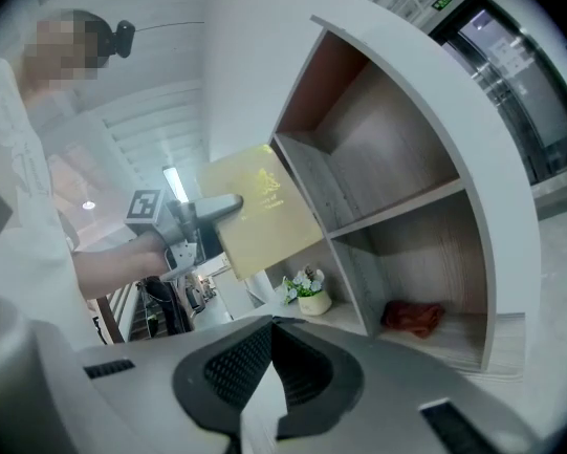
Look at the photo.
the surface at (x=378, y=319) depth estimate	32.9 cm
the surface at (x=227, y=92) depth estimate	80.4 cm
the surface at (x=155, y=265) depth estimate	19.5 cm
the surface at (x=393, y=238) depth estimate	33.2 cm
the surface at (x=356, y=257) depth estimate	34.8 cm
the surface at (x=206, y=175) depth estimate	27.4 cm
